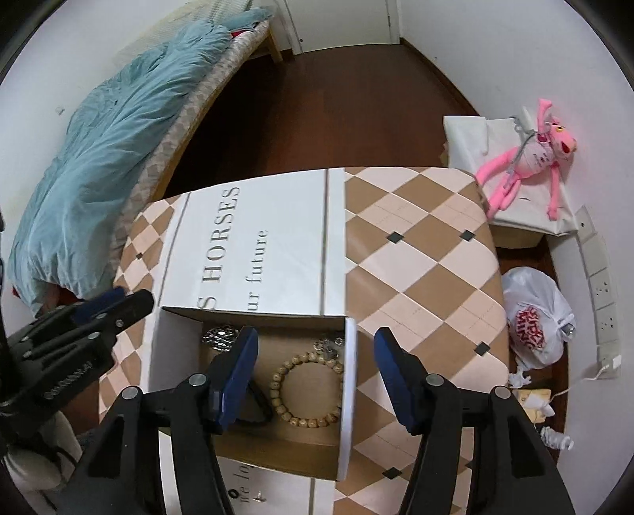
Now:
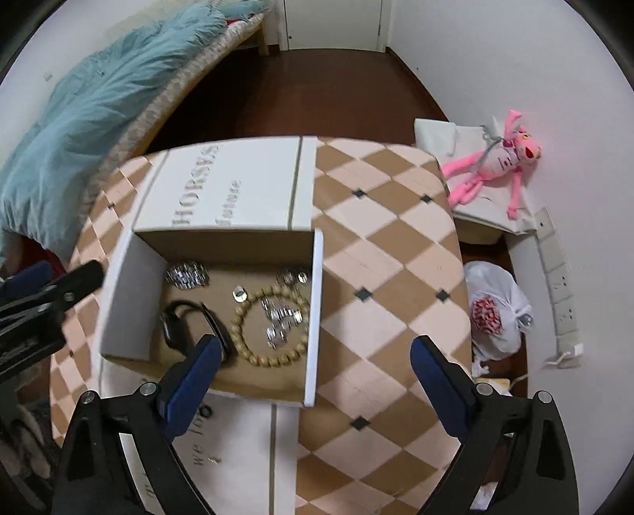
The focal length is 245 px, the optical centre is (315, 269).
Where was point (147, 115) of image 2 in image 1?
[164, 147]
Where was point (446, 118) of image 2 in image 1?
[475, 111]
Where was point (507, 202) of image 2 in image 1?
[546, 201]
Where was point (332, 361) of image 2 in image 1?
[369, 420]
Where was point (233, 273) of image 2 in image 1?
[269, 337]
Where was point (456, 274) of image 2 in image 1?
[497, 322]
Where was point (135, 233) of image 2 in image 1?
[162, 308]
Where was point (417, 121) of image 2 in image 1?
[446, 118]
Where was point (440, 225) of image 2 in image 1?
[482, 267]
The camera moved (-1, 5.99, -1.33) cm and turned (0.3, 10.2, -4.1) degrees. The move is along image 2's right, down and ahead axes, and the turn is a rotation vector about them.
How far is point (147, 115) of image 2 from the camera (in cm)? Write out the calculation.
In image 1: (164, 147)
Lens distortion: too large to triangulate
Depth by eye ≈ 42.9 cm
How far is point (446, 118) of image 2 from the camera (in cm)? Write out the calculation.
In image 1: (475, 111)
Lens distortion: too large to triangulate
Depth by eye ≈ 92.1 cm
